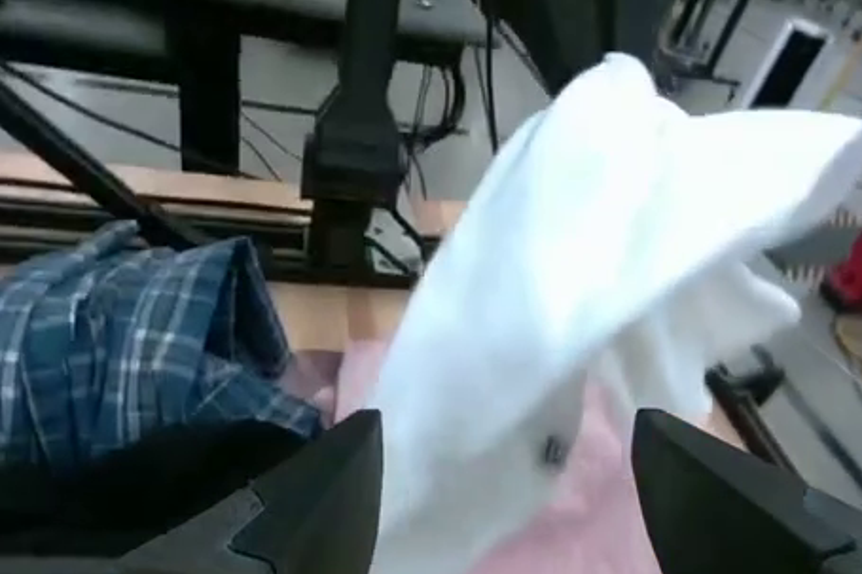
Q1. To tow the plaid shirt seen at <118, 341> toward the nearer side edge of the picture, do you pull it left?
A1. yes

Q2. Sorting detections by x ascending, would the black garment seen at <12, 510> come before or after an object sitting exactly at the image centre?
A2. before

